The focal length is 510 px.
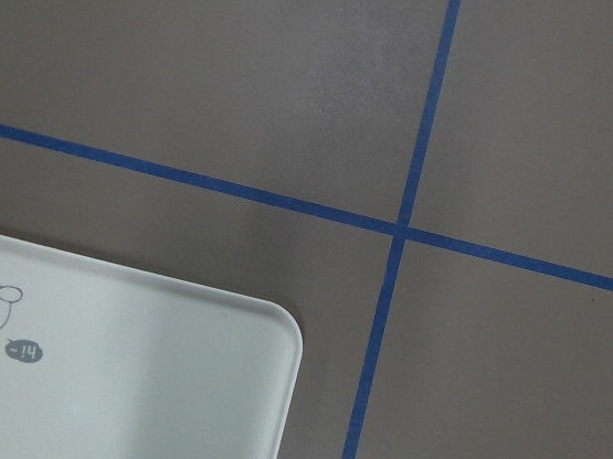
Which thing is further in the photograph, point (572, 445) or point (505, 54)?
point (505, 54)

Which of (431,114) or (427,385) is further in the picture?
(431,114)

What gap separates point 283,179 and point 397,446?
226 millimetres

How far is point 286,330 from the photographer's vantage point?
0.393m

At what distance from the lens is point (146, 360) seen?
1.278 feet

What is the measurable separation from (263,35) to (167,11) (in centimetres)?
8.3

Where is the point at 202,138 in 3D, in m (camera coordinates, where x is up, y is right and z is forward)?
(0.074, -0.084, 0.418)

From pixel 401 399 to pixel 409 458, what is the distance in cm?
4.4

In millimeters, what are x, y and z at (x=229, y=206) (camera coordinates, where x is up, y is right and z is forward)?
(18, -62, 410)

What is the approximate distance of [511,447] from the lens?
15.16 inches

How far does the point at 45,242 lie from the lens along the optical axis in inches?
15.87

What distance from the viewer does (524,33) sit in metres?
0.435

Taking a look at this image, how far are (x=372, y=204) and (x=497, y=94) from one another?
0.470 feet

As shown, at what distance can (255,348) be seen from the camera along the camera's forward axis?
391 millimetres

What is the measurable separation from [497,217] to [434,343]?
0.376 feet

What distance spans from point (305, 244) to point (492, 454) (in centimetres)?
21.6

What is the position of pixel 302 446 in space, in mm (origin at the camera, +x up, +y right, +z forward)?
(-164, -3, 383)

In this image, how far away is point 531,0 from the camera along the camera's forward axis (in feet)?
1.441

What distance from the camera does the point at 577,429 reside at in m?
0.388

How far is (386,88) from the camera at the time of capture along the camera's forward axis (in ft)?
1.397
